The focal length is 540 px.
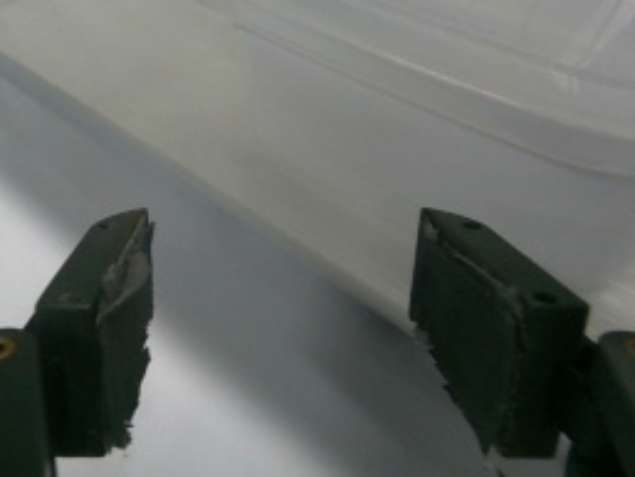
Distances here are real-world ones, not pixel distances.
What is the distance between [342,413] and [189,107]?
4.59 inches

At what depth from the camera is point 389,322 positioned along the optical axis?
15.9cm

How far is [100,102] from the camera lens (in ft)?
0.635

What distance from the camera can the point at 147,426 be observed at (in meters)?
0.145

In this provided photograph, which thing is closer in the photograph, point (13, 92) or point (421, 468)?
point (421, 468)

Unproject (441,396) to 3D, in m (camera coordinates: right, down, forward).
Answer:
(0.032, 0.042, 0.149)

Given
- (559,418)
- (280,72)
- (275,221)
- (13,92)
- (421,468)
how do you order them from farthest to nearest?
(13,92) > (280,72) > (275,221) > (421,468) > (559,418)

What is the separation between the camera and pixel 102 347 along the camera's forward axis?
0.068 m

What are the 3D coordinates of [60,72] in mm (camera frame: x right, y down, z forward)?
(-105, -68, 204)

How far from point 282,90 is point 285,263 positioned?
0.213ft

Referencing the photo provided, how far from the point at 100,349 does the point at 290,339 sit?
93 mm

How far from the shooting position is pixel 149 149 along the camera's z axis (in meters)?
0.181

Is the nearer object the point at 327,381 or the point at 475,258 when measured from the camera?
the point at 475,258

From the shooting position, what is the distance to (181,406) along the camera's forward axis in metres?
0.148

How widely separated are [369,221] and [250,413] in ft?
0.210

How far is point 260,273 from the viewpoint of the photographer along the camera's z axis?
170 millimetres

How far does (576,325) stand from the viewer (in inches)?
2.73
